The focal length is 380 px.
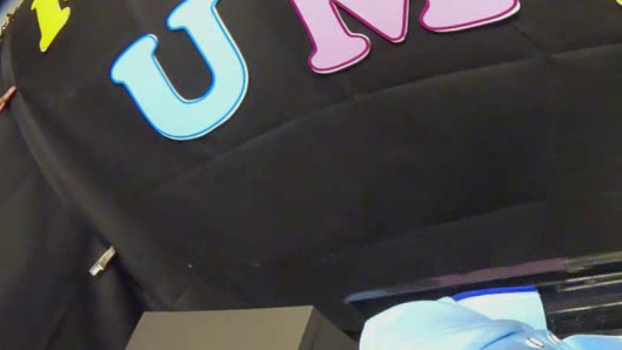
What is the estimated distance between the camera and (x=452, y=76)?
1.945 feet

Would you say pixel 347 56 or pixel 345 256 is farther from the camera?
pixel 345 256

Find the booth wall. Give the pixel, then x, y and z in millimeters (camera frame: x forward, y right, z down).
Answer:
(542, 133), at (585, 390, -100)

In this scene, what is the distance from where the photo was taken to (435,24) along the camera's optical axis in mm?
553

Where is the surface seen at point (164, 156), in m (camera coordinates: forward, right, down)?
(0.911, -0.374, -0.069)

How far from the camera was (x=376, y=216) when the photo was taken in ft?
2.67

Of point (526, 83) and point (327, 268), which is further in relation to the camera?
point (327, 268)

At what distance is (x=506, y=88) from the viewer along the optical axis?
1.865ft

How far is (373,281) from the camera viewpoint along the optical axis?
947 mm

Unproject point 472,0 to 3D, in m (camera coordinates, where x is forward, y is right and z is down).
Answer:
(0.512, 0.206, -0.324)

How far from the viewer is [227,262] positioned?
109.1cm

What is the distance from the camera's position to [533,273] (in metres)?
0.21

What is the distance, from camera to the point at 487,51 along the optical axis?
54.8 cm

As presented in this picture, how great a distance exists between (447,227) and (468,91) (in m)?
0.35

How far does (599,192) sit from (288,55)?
2.177 feet

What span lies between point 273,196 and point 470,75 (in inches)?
19.87

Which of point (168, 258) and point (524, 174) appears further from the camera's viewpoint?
point (168, 258)

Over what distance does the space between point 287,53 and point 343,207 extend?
1.270ft
